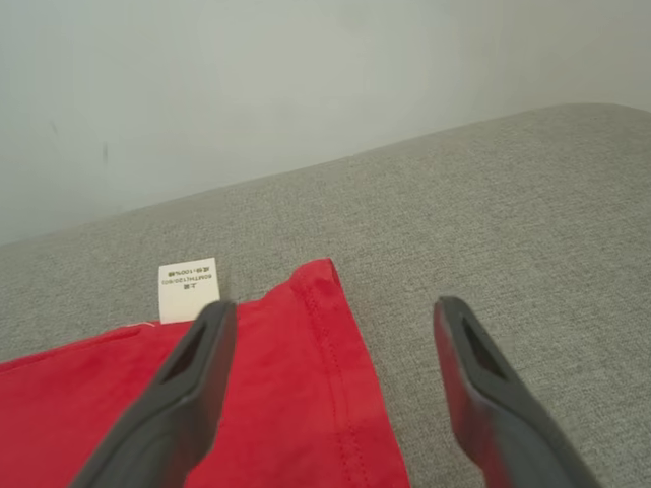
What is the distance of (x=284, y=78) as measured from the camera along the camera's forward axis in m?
0.479

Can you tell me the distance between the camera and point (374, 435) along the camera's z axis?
15.1cm

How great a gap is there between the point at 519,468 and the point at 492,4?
0.489 metres

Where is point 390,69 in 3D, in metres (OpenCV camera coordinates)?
(0.062, -0.163, 0.485)

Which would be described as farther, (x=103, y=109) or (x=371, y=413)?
(x=103, y=109)

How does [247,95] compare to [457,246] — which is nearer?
[457,246]

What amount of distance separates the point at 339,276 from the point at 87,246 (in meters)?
0.166

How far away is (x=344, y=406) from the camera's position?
6.43 inches

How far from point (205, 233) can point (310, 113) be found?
9.50 inches

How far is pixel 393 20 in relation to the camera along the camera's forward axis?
466 mm

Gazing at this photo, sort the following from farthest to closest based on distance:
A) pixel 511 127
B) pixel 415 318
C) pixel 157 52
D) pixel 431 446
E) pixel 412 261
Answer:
pixel 157 52 > pixel 511 127 > pixel 412 261 > pixel 415 318 > pixel 431 446

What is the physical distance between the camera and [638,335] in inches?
6.78

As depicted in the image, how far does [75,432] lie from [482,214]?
207 mm

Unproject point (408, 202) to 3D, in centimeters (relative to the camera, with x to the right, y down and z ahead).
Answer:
(4.8, -2.3, 28.2)

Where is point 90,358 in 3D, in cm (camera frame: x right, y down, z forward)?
(-9.5, 4.7, 20.5)

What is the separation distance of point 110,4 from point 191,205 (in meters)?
0.214

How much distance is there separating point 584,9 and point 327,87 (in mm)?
251

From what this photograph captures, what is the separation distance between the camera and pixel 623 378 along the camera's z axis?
0.520ft

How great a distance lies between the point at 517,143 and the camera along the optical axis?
329 mm

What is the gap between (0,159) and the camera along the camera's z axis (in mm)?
486

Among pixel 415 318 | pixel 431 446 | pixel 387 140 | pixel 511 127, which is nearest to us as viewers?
pixel 431 446

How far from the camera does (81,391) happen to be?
193 millimetres

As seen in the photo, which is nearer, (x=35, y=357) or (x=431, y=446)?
(x=431, y=446)
